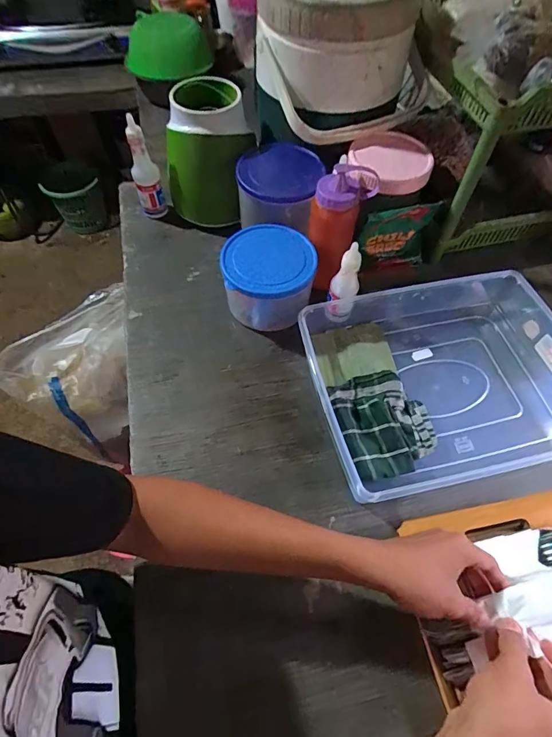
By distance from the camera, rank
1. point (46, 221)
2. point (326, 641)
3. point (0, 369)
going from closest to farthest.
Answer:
point (326, 641) < point (0, 369) < point (46, 221)

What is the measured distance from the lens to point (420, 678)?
1.335 ft

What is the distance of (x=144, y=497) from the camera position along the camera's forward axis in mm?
353

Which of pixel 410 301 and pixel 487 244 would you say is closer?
pixel 410 301

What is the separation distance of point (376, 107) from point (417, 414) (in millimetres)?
479

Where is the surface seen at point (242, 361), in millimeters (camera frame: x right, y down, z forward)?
(-51, -10, 605)

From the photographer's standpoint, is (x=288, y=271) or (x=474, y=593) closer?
(x=474, y=593)

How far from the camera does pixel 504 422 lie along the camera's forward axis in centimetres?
55.7

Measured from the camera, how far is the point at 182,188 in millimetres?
708

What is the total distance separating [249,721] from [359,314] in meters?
0.523

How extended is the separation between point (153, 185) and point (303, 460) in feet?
1.793

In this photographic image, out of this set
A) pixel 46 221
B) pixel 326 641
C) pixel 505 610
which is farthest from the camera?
pixel 46 221

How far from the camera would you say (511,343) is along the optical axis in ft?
2.087

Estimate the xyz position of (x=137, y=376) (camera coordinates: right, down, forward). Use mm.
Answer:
(-202, 11, 584)

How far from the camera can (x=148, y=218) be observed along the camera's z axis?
29.28 inches

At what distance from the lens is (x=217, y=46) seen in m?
1.565

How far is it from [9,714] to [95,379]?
85.0cm

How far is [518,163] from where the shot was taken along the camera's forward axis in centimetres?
79.8

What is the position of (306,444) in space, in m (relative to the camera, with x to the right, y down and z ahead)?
(0.041, 0.103, 0.540)

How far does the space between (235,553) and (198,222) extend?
0.599 metres

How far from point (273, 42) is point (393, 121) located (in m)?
0.214

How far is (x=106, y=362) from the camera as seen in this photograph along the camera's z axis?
1016mm
